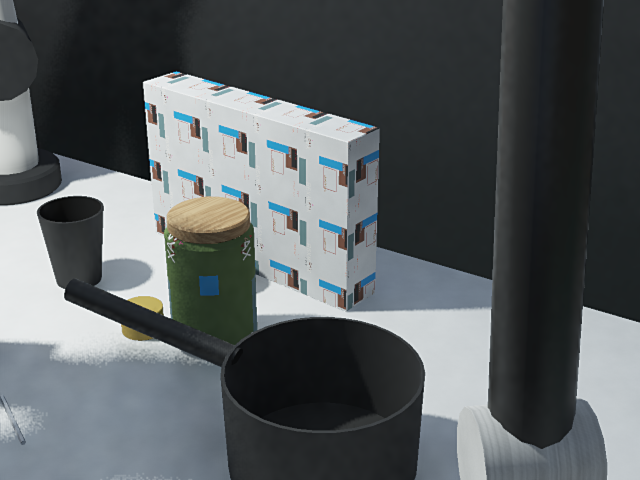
Q1. How do the cup at pixel (73, 239) and the pot at pixel (300, 392) compare, which is closer to the camera?
A1. The pot

Q2. What's the distance from my viewpoint to the spot at pixel (189, 333)? A rough figure will do.
A2. 87 centimeters

Q3. From the camera, how far is the box at pixel (275, 175)? A rough figure will do.
A3. 110 centimeters

Q4. Depth reading at the spot at pixel (448, 126)? A rough figure will do.
A4. 138 centimeters

Q5. Work out how far the spot at pixel (297, 232) is from the camera's viewpoint. A rough figure will do.
A5. 111 centimeters

Q6. Looking at this photo, is the spot at pixel (564, 238) farther from the camera than the spot at pixel (53, 2)? Reply YES or NO.
A6. NO

Q7. Are the camera and the spot at pixel (563, 179) separated by more than 40 centimeters? Reply YES or NO.
A7. YES

